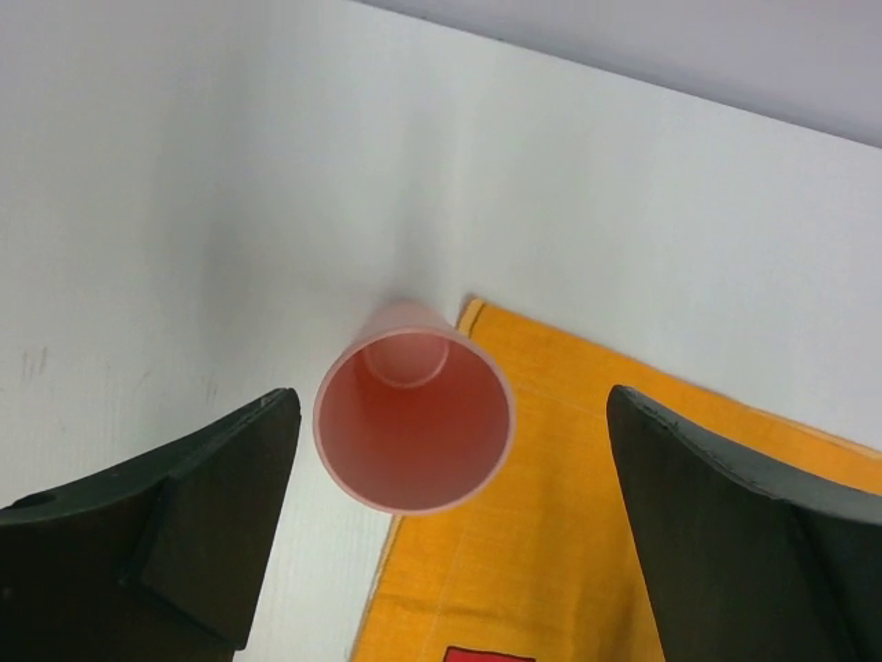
The pink cup is positioned to the gripper's left.
The range from the camera to the pink cup is 35.0 cm.
